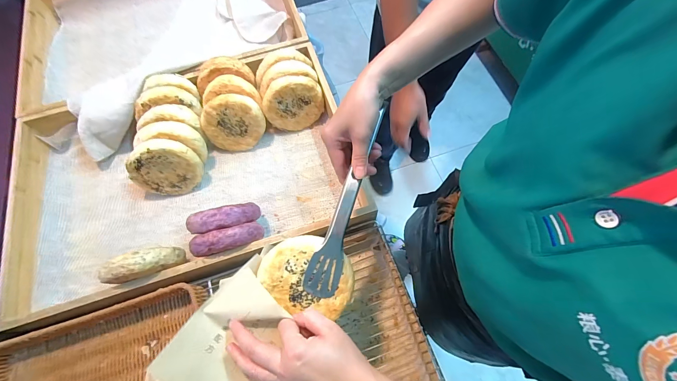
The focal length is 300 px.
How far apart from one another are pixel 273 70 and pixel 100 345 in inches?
20.94

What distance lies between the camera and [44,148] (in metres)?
0.624

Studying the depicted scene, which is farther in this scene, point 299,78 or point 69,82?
point 69,82

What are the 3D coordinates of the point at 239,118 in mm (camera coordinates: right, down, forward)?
(-189, -136, 577)

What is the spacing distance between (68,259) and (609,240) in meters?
0.765

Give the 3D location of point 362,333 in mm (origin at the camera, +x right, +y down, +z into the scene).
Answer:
(39, 239, 504)

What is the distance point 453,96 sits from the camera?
1.544 meters

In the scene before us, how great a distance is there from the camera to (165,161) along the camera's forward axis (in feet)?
1.771

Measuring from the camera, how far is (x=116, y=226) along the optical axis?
22.88 inches

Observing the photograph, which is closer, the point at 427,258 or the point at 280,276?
the point at 280,276

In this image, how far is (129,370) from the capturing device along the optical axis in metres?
0.444

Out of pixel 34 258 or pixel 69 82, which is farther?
pixel 69 82

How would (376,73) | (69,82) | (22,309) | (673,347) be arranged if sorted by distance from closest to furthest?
(673,347)
(376,73)
(22,309)
(69,82)

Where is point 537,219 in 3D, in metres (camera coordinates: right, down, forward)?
(0.138, 0.020, 0.209)

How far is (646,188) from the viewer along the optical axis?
0.536 feet

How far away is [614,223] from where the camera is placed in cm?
17.1

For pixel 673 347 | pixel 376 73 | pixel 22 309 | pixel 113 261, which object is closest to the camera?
pixel 673 347

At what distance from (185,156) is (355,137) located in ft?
1.113

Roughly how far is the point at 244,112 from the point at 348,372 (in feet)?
1.512

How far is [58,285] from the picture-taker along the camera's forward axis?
1.771ft

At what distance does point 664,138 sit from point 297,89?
514mm

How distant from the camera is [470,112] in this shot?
61.73 inches

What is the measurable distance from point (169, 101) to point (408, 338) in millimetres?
605
